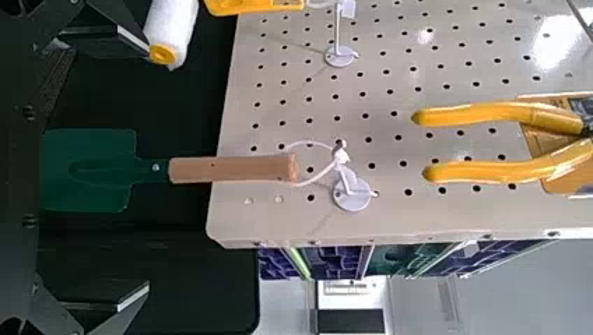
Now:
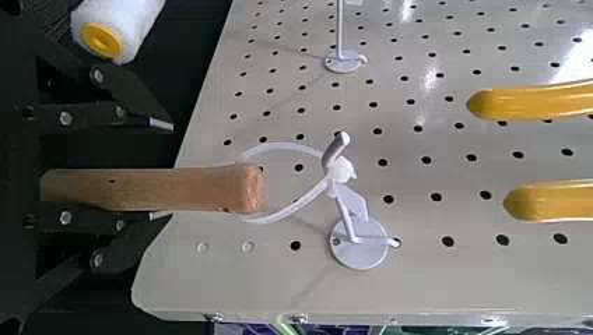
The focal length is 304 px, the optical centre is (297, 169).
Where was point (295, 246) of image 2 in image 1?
[311, 198]
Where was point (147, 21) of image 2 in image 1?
[190, 31]
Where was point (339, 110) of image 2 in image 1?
[337, 99]
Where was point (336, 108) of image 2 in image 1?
[335, 97]
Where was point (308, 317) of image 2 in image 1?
[320, 241]
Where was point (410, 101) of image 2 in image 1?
[389, 91]
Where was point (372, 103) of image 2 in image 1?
[362, 93]
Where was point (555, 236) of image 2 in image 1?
[474, 187]
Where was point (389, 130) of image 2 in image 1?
[374, 115]
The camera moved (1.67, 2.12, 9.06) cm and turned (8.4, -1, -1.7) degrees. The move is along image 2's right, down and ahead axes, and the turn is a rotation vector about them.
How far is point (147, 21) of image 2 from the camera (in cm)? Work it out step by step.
In image 1: (190, 31)
Lens distortion: small
With the camera's turn undone = (190, 31) rotated by (-8.4, 1, 1.7) degrees = (205, 80)
Disparity in y = 80 - 21 = 59 px
Pixels from centre = 80 - 169 = -89 px
Depth = (focal length * move down - pixels from centre * move ahead) / disparity = (304 * 2.12 - (-89) * 9.06) / 59 = (644.48 - (-806.34)) / 59 = 1450.82 / 59 = 24.6 cm
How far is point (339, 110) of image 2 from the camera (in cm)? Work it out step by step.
In image 1: (337, 99)
Lens distortion: small
With the camera's turn undone = (337, 99) rotated by (-8.4, 1, 1.7) degrees = (343, 146)
Disparity in y = 146 - 110 = 36 px
Pixels from centre = 146 - 169 = -23 px
Depth = (focal length * move down - pixels from centre * move ahead) / disparity = (304 * 2.12 - (-23) * 9.06) / 36 = (644.48 - (-208.38)) / 36 = 852.86 / 36 = 23.7 cm
